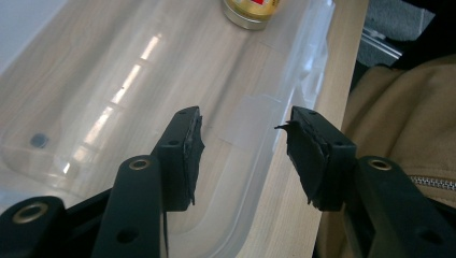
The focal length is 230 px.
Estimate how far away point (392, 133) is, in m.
0.27
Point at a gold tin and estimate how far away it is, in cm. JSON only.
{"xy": [248, 13], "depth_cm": 23.5}
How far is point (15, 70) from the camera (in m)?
0.20
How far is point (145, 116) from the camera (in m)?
0.21
